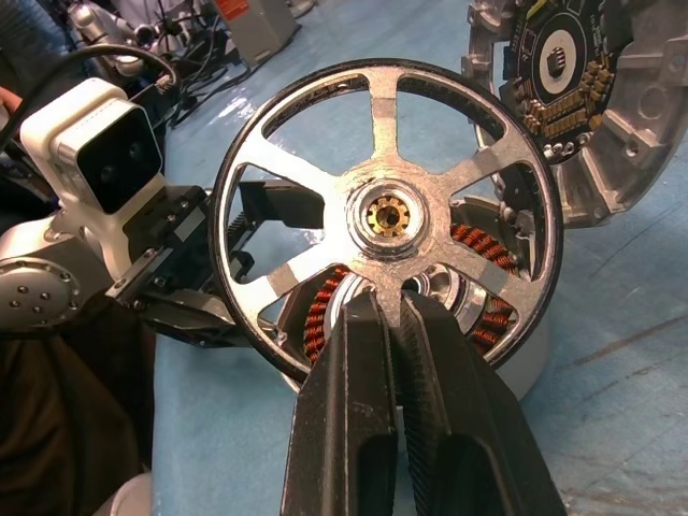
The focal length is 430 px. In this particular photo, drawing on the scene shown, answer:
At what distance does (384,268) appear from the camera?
9.5 cm

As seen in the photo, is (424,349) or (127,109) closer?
(424,349)

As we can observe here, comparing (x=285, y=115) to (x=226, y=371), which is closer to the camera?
(x=285, y=115)

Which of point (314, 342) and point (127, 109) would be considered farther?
point (127, 109)

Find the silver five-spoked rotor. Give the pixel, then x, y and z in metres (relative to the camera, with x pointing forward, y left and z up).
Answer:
[387, 215], at (0.095, -0.011, 0.010)

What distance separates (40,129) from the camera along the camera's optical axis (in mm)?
169

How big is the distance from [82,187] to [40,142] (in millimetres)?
23

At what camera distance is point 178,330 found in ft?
0.619

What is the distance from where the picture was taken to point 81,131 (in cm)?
16.9

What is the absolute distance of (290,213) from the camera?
0.739 ft

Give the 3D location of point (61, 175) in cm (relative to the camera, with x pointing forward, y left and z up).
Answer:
(17.7, 11.7, 3.6)

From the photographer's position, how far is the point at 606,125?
0.307ft

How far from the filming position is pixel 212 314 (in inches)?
7.28

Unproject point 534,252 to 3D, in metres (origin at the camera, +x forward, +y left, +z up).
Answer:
(0.106, -0.049, 0.002)

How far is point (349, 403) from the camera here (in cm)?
6.2

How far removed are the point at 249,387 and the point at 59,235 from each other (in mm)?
140

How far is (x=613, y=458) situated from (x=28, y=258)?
27.4cm

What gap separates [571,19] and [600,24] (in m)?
0.010
